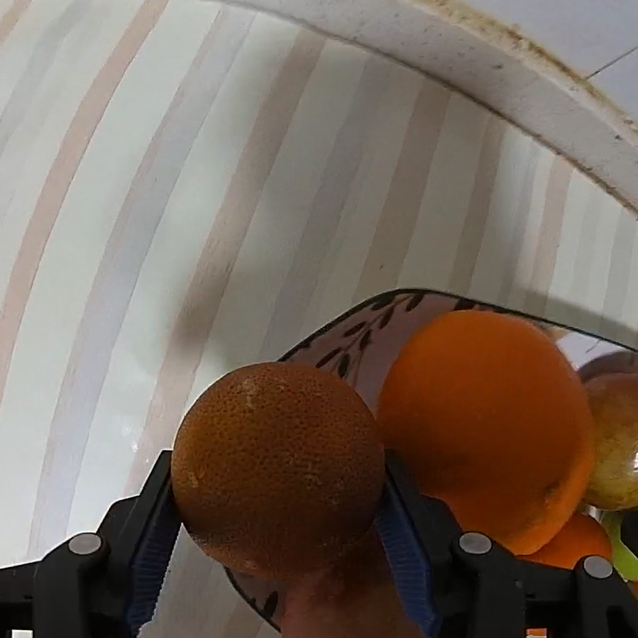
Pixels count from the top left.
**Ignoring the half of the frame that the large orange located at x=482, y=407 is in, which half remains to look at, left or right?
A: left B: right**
A

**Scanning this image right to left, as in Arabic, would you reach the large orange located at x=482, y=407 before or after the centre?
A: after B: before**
B

